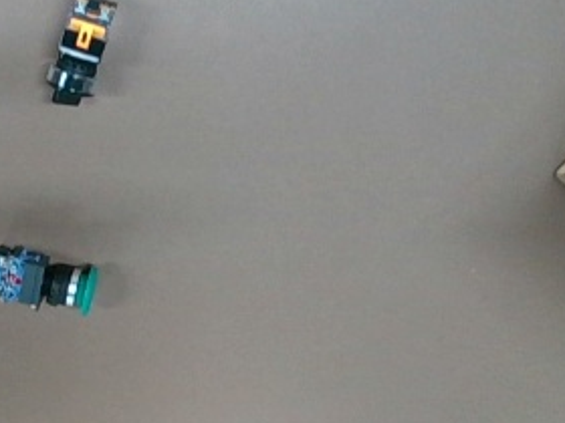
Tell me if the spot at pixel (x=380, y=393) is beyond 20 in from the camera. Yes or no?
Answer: yes
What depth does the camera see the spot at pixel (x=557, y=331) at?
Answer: 65.6 cm
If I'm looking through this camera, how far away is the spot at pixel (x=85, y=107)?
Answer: 54.6 cm
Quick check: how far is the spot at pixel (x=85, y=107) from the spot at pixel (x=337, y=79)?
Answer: 18.1 cm
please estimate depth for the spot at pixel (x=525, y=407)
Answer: 67.3 cm
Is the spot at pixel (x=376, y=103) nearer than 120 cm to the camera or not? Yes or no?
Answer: yes
